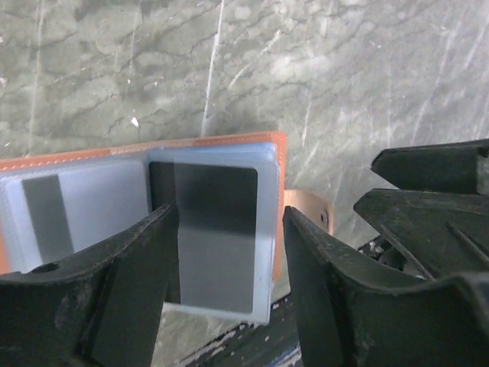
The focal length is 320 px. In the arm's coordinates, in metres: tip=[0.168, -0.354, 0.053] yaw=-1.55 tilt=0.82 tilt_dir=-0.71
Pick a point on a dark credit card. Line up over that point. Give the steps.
Dark credit card: pixel (219, 222)
Going straight down, the gripper lands at: (245, 215)
Error right in the picture ≈ -0.010 m
Error up in the picture ≈ -0.004 m
Picture right, in the arm's axes = (cos(yaw), sin(yaw)) = (cos(-1.55), sin(-1.55)) = (0.021, -1.000)
Picture up, in the arm's axes = (-sin(yaw), cos(yaw)) = (1.000, 0.021)
Move = error right * picture right + error up * picture up = -0.010 * (0.021, -1.000) + (-0.004) * (1.000, 0.021) = (-0.004, 0.010) m
Goal = tip + move = (0.168, -0.354) + (-0.004, 0.010) = (0.164, -0.344) m
Distance to move = sqrt((-0.004)^2 + 0.010^2) = 0.011 m
Lined up to begin with (within 0.02 m)? 0.011 < 0.02, so yes
